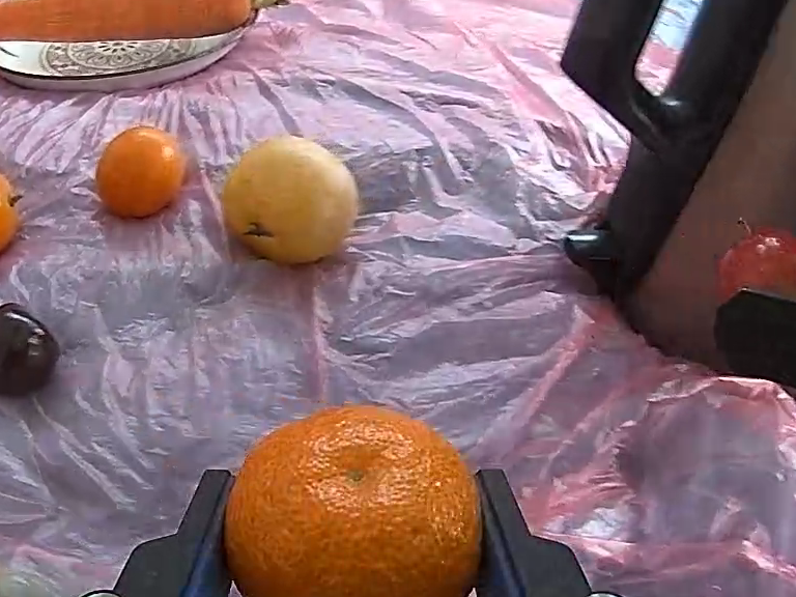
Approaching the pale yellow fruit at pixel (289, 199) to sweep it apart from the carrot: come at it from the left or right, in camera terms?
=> Left.
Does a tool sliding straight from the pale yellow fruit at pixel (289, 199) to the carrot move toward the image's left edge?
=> Yes.
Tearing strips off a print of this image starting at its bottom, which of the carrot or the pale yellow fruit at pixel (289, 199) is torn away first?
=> The pale yellow fruit.
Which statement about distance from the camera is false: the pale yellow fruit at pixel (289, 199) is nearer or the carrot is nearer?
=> The carrot is nearer.
